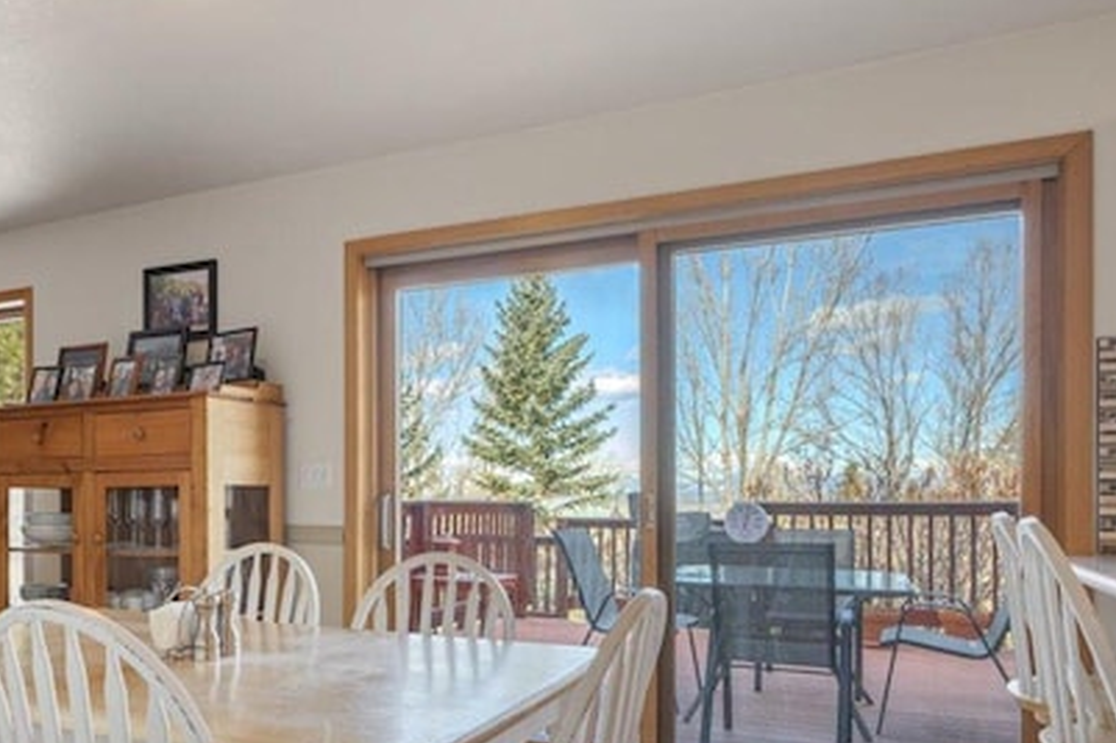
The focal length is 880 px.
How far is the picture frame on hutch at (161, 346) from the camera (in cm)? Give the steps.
Edge pixels: (127, 345), (187, 343)
Actual span: about 25.9 cm
Apparent span = sqrt((187 - 127)^2 + (345 - 343)^2) = 60 px
Depth = focal length * actual span / apparent span = 880 * 25.9 / 60 = 379.9 cm
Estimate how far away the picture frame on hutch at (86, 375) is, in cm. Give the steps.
Edge pixels: (83, 344), (83, 400)
Actual span: about 25.2 cm
Apparent span = 400 - 344 = 56 px
Depth = focal length * actual span / apparent span = 880 * 25.2 / 56 = 396.0 cm
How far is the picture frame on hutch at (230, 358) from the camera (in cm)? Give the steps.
Edge pixels: (234, 328), (234, 382)
Actual span: about 22.3 cm
Apparent span = 382 - 328 = 54 px
Depth = focal length * actual span / apparent span = 880 * 22.3 / 54 = 363.4 cm
